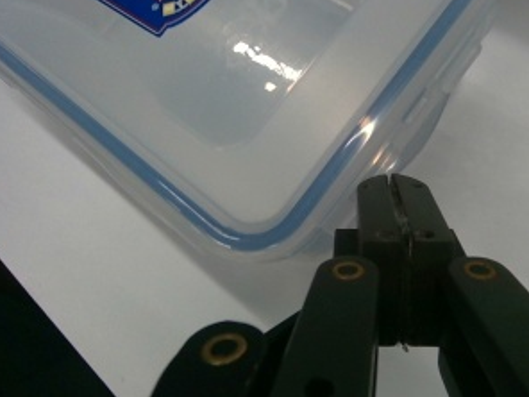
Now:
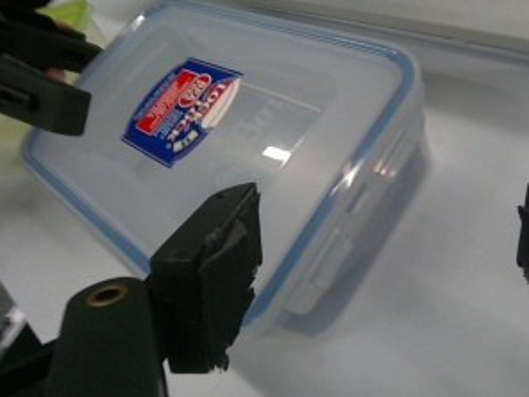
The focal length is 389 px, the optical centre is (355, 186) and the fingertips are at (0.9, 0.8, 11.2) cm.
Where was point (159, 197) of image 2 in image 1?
[143, 74]
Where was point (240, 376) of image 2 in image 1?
[227, 290]
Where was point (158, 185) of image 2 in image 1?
[140, 57]
